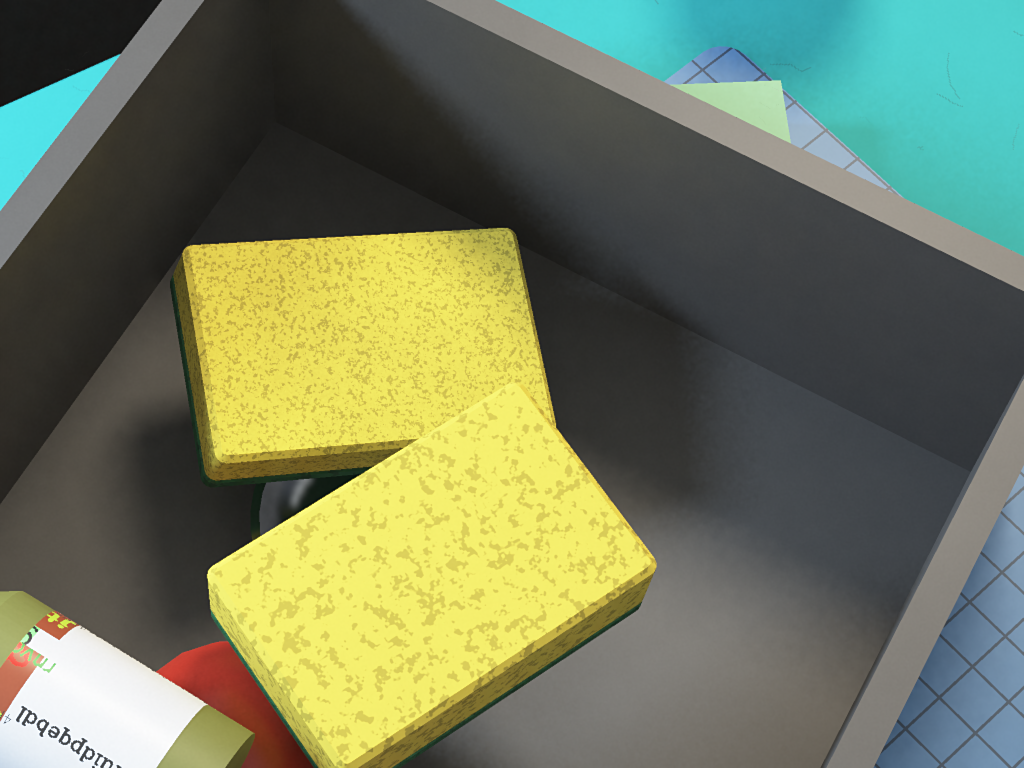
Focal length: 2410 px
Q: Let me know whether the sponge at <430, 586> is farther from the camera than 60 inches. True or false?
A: False
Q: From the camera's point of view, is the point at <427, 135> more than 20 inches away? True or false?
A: True
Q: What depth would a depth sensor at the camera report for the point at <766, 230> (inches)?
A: 30.2
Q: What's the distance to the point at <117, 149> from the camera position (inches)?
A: 29.4
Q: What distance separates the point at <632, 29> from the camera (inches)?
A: 35.6
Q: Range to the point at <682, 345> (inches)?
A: 33.1
